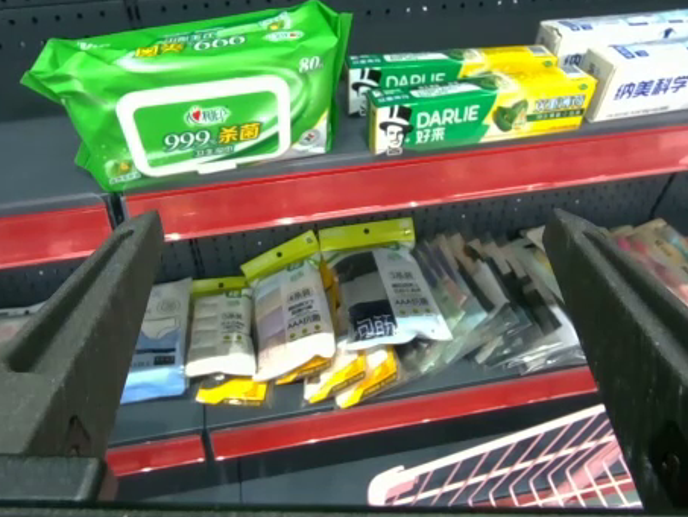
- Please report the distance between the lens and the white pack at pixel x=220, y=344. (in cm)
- Along the camera's viewing axis, the white pack at pixel x=220, y=344 is 81.1 centimeters out.
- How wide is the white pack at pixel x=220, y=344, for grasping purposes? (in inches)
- A grasp on the white pack at pixel x=220, y=344 requires a jaw opening of about 3.9 inches.
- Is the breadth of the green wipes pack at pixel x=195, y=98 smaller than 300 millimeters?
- yep
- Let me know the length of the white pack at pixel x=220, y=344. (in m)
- End to end, the white pack at pixel x=220, y=344 spans about 0.167 meters.
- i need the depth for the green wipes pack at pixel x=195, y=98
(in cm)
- The camera sees the green wipes pack at pixel x=195, y=98 at a depth of 34.4 centimeters.
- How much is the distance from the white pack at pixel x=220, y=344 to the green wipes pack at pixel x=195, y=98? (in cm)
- Taking depth into account, the white pack at pixel x=220, y=344 and the green wipes pack at pixel x=195, y=98 are 54.1 centimeters apart.
